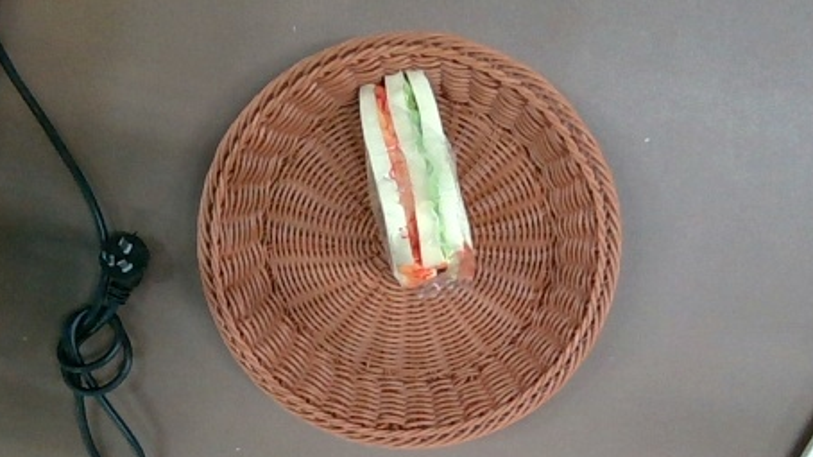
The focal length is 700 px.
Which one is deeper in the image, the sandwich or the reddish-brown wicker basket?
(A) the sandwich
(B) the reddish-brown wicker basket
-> (B)
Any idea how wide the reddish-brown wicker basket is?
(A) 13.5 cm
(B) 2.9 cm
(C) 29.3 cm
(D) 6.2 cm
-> (C)
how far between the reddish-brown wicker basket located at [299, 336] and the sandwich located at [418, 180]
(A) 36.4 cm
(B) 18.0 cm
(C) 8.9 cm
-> (B)
